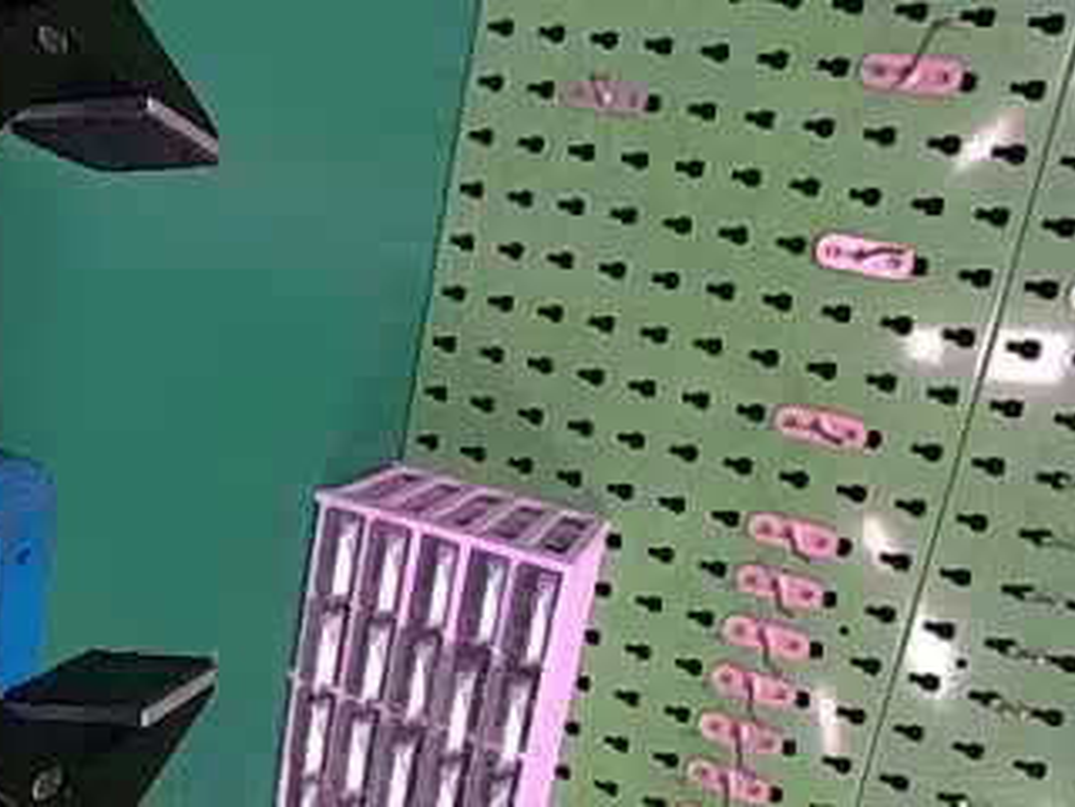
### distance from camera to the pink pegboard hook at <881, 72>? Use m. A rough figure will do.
about 0.60 m

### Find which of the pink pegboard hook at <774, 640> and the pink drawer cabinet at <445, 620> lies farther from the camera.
the pink pegboard hook

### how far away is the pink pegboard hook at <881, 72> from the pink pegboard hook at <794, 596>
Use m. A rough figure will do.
about 0.46 m

